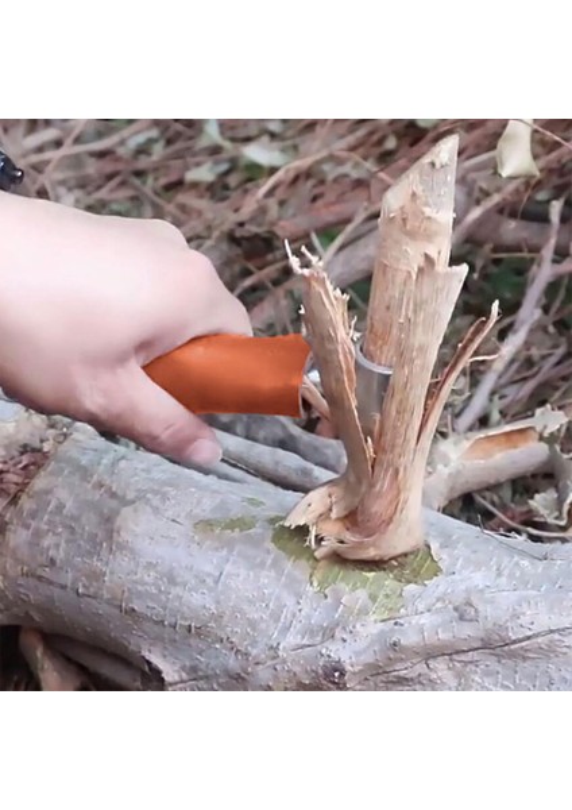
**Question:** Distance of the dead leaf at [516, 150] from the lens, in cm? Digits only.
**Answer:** 87.8

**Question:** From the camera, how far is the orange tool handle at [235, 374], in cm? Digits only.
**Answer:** 79.4

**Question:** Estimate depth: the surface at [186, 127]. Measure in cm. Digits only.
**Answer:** 88.8

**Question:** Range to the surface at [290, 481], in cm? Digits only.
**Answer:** 88.3

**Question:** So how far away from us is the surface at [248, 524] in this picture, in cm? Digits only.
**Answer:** 84.5

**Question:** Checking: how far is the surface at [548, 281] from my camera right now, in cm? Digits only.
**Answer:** 87.1

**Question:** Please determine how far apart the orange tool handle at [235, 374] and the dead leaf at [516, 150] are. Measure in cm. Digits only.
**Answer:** 18.5

